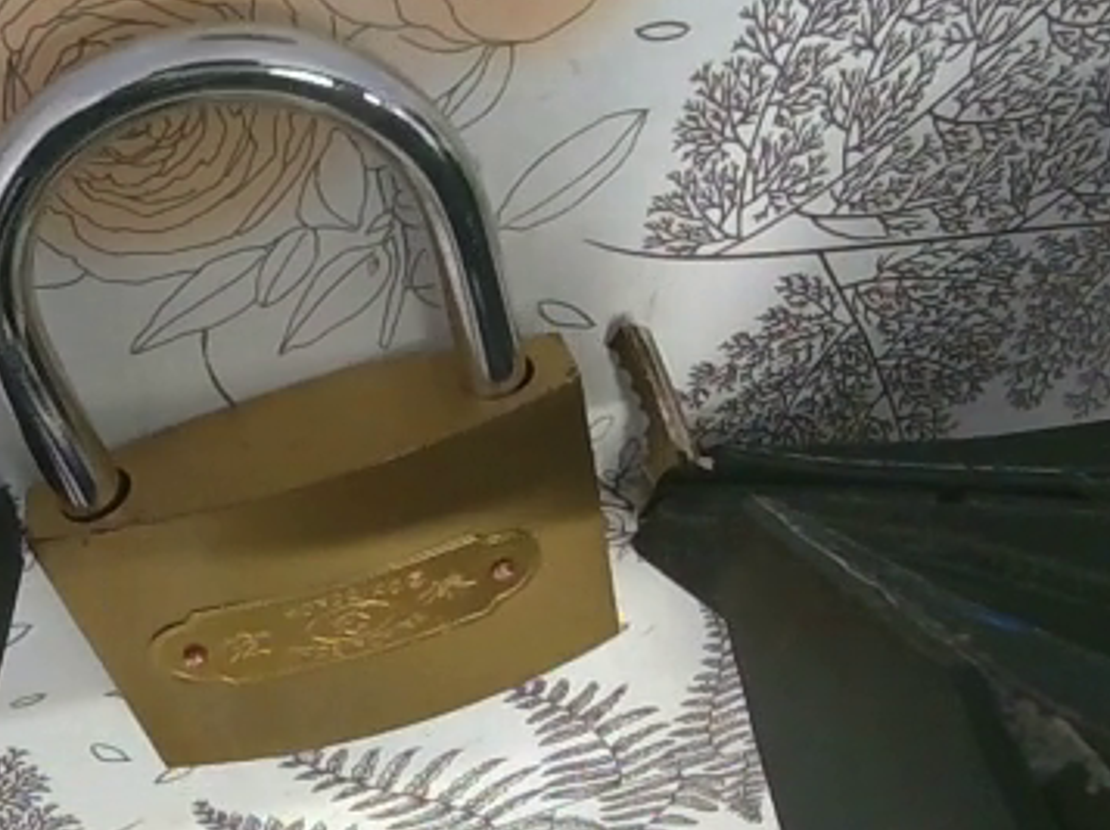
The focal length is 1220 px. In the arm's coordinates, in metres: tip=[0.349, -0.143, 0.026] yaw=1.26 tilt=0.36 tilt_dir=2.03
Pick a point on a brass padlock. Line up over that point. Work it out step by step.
Brass padlock: at (356, 551)
Spot straight below the gripper: (365, 522)
Gap right in the image: about -0.002 m
Gap up in the image: about 0.000 m
Image right, in the arm's axes = (cos(yaw), sin(yaw)) = (cos(1.26), sin(1.26)) = (0.306, 0.952)
Image up, in the arm's axes = (-sin(yaw), cos(yaw)) = (-0.952, 0.306)
Move = gap right * image right + gap up * image up = -0.002 * (0.306, 0.952) + 0.000 * (-0.952, 0.306) = (-0.001, -0.002) m
Goal = tip + move = (0.349, -0.143) + (-0.001, -0.002) = (0.348, -0.145) m
Distance to move = sqrt((-0.001)^2 + (-0.002)^2) = 0.002 m
Lined up before the move (within 0.02 m)? 0.002 < 0.02, so yes
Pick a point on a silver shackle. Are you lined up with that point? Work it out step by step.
Silver shackle: at (265, 66)
Spot straight below the gripper: (365, 522)
Gap right in the image: about -0.009 m
Gap up in the image: about 0.059 m
Image right, in the arm's axes = (cos(yaw), sin(yaw)) = (cos(1.26), sin(1.26)) = (0.306, 0.952)
Image up, in the arm's axes = (-sin(yaw), cos(yaw)) = (-0.952, 0.306)
Move = gap right * image right + gap up * image up = -0.009 * (0.306, 0.952) + 0.059 * (-0.952, 0.306) = (-0.059, 0.009) m
Goal = tip + move = (0.349, -0.143) + (-0.059, 0.009) = (0.290, -0.134) m
Distance to move = sqrt((-0.059)^2 + 0.009^2) = 0.060 m
Lined up (within 0.02 m)? 0.060 >= 0.02, so no
